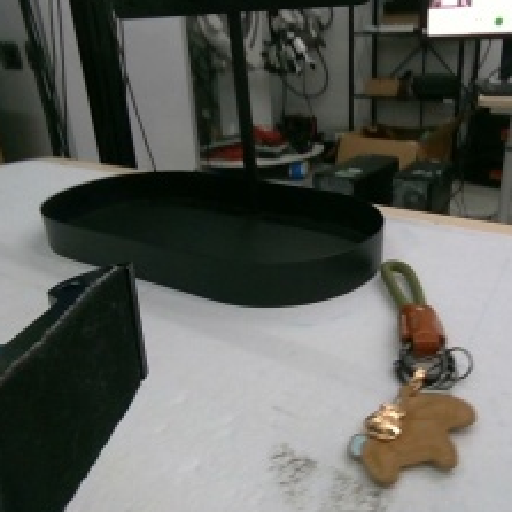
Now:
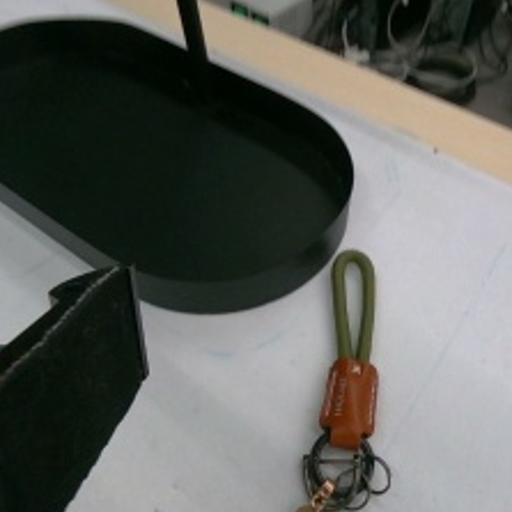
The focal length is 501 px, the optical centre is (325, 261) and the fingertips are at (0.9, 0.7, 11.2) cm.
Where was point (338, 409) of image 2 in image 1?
[414, 325]
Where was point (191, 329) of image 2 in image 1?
[275, 315]
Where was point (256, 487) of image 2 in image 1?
[357, 387]
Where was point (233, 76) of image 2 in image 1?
[275, 189]
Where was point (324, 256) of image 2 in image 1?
[372, 268]
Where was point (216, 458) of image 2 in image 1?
[318, 375]
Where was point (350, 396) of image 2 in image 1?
[421, 319]
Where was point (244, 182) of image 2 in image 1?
[294, 245]
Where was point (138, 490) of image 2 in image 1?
[256, 397]
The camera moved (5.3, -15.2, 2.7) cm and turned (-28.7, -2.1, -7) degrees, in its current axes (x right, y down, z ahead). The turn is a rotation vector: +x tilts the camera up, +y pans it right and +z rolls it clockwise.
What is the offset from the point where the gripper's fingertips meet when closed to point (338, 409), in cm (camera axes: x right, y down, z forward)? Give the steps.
Same point in image 1: (414, 325)
Lens distortion: small
Without the rotation = (414, 325) rotated by (28.7, 2.1, 7) degrees = (447, 78)
Shift in y = 78 - 409 = -331 px
Pixels from centre = 78 - 261 = -183 px
Depth = (focal length * move down - pixels from centre * move ahead) / shift = (501 * (-15.2) - (-183) * 2.7) / (-331) = (-7615.2 - (-494.1)) / (-331) = -7121.1 / (-331) = 21.5 cm
Right of the camera = (x - centre x) * depth / focal length = (338 - 325) * 21.5 / 501 = 0.6 cm
Down from the camera = (y - centre y) * depth / focal length = (409 - 261) * 21.5 / 501 = 6.4 cm
Offset = (right, down, depth) - fingertips = (0.6, 6.4, 21.5) - (0.9, 0.7, 11.2) = (-0.3, 5.7, 10.3) cm
Is that point where the fingertips would close? no
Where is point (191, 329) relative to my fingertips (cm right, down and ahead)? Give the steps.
Same point in image 1: (275, 315)
Lens distortion: small
Without the rotation = (275, 315) rotated by (28.7, 2.1, 7) degrees = (300, 48)
Shift in y = 48 - 329 = -281 px
Pixels from centre = 48 - 261 = -213 px
Depth = (focal length * move down - pixels from centre * move ahead) / shift = (501 * (-15.2) - (-213) * 2.7) / (-281) = (-7615.2 - (-575.1)) / (-281) = -7040.1 / (-281) = 25.1 cm
Right of the camera = (x - centre x) * depth / focal length = (191 - 325) * 25.1 / 501 = -6.7 cm
Down from the camera = (y - centre y) * depth / focal length = (329 - 261) * 25.1 / 501 = 3.4 cm
Offset = (right, down, depth) - fingertips = (-6.7, 3.4, 25.1) - (0.9, 0.7, 11.2) = (-7.6, 2.7, 13.9) cm
Is that point where the fingertips would close? no
